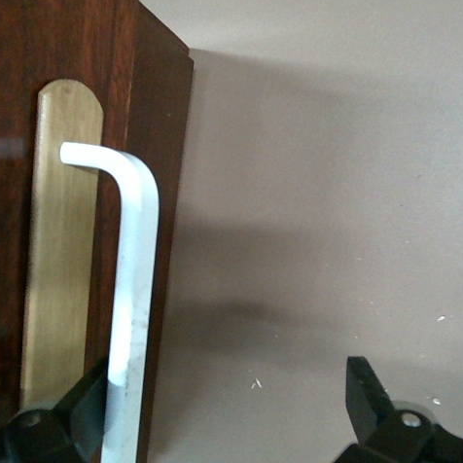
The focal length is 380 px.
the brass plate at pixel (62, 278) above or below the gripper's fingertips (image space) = above
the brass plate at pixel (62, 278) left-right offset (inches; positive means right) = -2.8
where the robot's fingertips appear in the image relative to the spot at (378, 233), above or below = below
